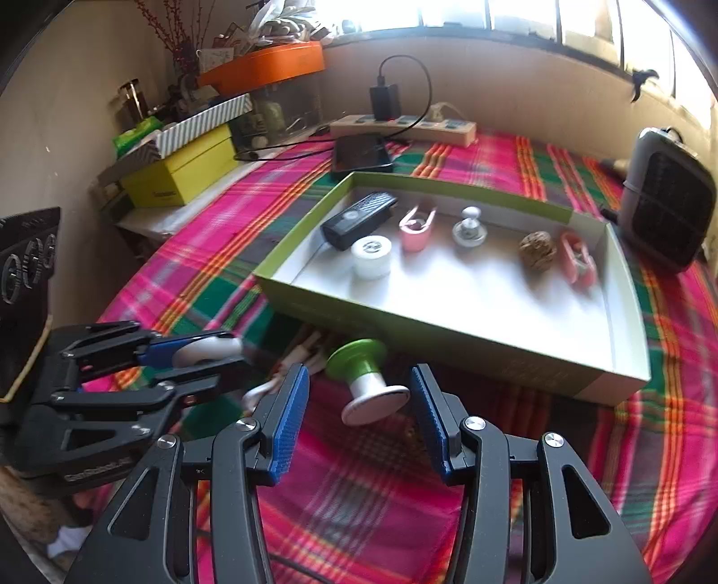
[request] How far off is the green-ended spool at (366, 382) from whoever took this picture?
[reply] About 121mm.
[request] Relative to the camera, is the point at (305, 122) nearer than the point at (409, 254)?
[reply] No
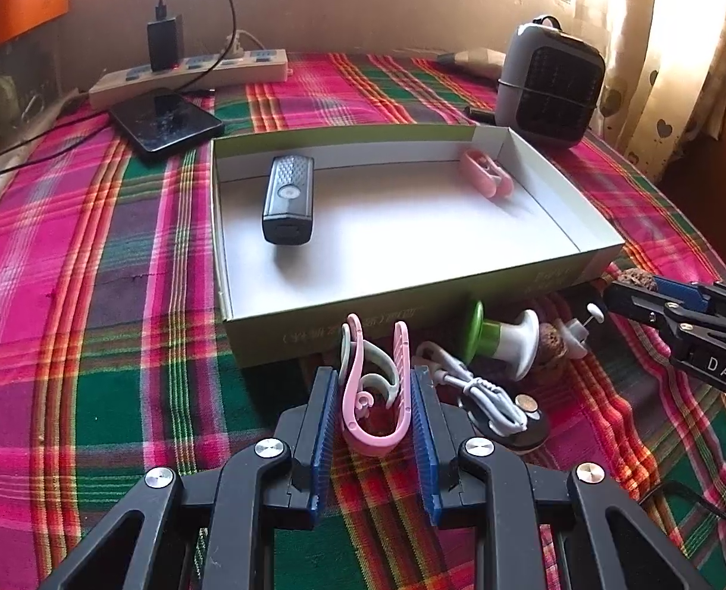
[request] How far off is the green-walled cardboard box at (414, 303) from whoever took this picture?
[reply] About 157mm.
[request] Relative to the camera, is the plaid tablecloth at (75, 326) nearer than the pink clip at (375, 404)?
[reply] No
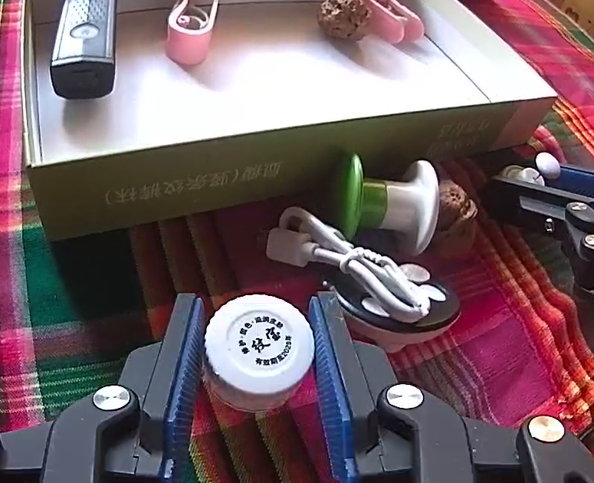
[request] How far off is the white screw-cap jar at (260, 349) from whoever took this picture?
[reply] About 112mm.
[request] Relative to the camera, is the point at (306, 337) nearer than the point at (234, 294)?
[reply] Yes
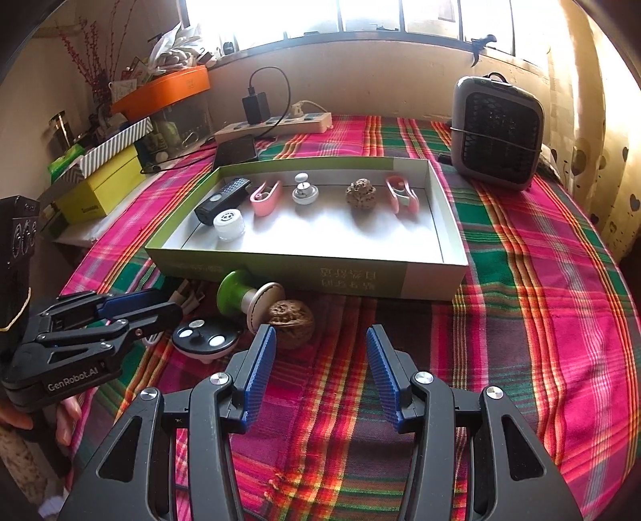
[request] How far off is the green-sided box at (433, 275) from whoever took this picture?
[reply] About 133mm.
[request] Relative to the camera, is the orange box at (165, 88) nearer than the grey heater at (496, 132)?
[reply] No
